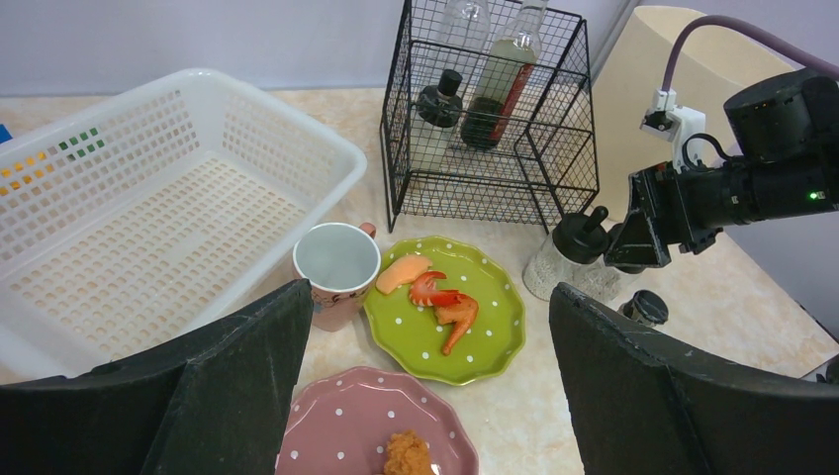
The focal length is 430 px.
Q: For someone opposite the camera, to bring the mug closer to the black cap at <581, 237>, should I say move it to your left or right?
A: left
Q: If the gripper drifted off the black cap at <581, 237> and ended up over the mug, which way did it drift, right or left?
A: left
